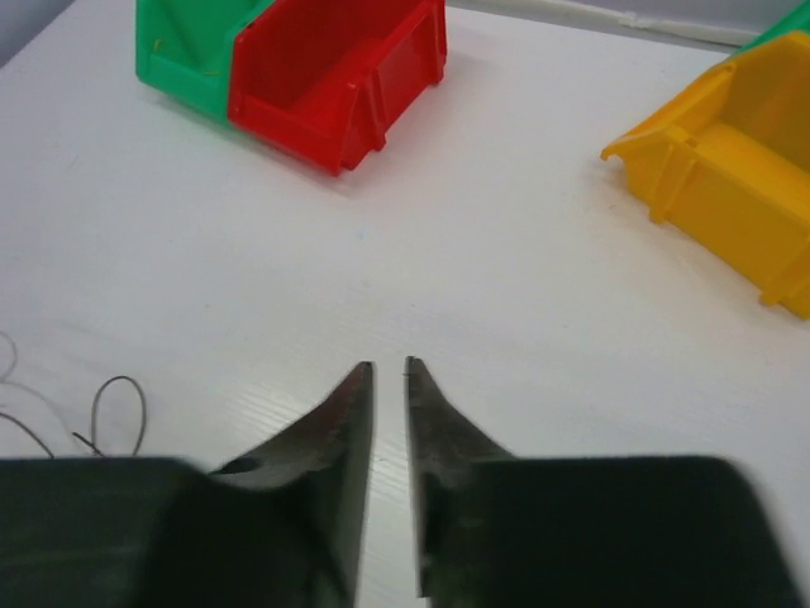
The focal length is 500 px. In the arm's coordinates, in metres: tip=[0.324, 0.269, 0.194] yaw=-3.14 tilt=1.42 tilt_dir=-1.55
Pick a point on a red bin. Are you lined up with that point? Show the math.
Red bin: at (327, 70)
Spot straight below the gripper: (432, 489)
Gap right in the image ≈ -0.084 m
Gap up in the image ≈ 0.370 m
Image right, in the arm's axes = (cos(yaw), sin(yaw)) = (cos(-3.14), sin(-3.14)) = (-1.000, -0.002)
Image up, in the arm's axes = (-sin(yaw), cos(yaw)) = (0.002, -1.000)
Move = gap right × image right + gap up × image up = -0.084 × (-1.000, -0.002) + 0.370 × (0.002, -1.000) = (0.085, -0.370) m
Goal = tip + move = (0.324, 0.269) + (0.085, -0.370) = (0.409, -0.101) m
Distance to move = √(0.085² + (-0.370)²) = 0.380 m
Lined up (within 0.02 m)? 0.380 ≥ 0.02, so no
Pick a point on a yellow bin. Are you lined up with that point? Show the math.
Yellow bin: at (718, 164)
Spot straight below the gripper: (432, 489)
Gap right in the image ≈ 0.175 m
Gap up in the image ≈ 0.156 m
Image right, in the arm's axes = (cos(yaw), sin(yaw)) = (cos(-3.14), sin(-3.14)) = (-1.000, -0.002)
Image up, in the arm's axes = (-sin(yaw), cos(yaw)) = (0.002, -1.000)
Move = gap right × image right + gap up × image up = 0.175 × (-1.000, -0.002) + 0.156 × (0.002, -1.000) = (-0.175, -0.156) m
Goal = tip + move = (0.324, 0.269) + (-0.175, -0.156) = (0.149, 0.113) m
Distance to move = √((-0.175)² + (-0.156)²) = 0.234 m
Lined up (within 0.02 m)? 0.234 ≥ 0.02, so no
